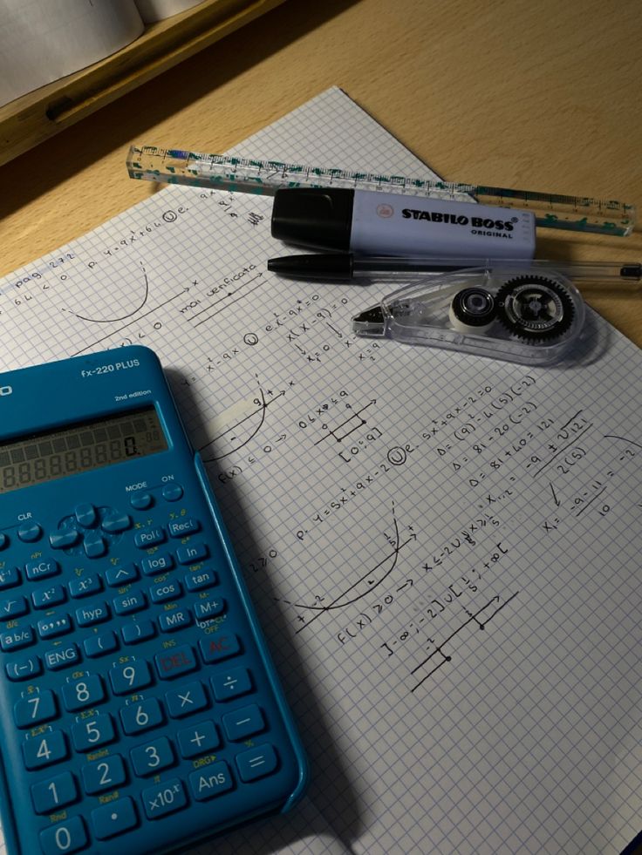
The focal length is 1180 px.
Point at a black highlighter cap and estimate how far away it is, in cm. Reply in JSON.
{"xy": [313, 217], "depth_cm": 39.1}
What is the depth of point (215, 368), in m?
0.381
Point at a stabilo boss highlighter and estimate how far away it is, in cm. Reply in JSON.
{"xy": [399, 224], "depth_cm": 38.7}
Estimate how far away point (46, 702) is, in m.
0.317
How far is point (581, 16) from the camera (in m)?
0.445
